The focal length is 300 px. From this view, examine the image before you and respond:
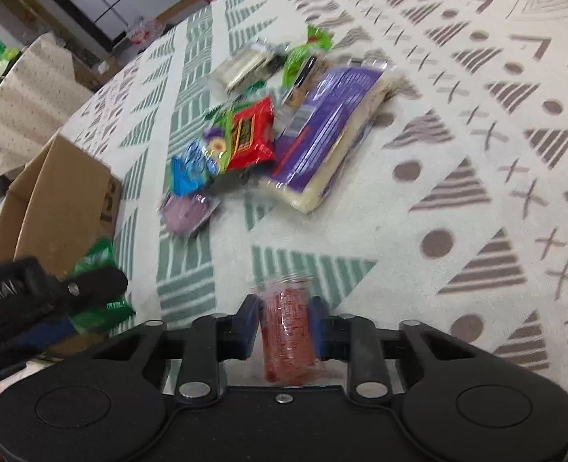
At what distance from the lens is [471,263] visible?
126 millimetres

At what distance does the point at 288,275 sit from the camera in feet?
0.547

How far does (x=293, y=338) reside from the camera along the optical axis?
0.117m

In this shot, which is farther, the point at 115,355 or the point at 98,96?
the point at 98,96

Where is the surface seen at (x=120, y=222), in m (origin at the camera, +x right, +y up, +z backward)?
(-0.158, 0.008, -0.261)

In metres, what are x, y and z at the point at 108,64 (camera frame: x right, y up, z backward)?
(-1.208, 1.142, -1.586)

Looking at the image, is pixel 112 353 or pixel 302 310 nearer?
pixel 112 353

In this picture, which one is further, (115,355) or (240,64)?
(240,64)

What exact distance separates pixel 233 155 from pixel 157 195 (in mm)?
115

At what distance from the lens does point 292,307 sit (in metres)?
0.123

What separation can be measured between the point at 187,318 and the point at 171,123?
0.214m

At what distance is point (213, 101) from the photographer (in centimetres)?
27.5

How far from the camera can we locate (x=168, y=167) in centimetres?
26.2

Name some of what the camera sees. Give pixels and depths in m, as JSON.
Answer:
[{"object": "red snack", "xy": [288, 336], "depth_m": 0.117}]

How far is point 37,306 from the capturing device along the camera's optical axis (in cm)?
7.2

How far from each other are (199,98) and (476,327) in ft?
1.028

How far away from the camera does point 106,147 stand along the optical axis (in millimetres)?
359

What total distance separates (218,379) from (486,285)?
0.126m
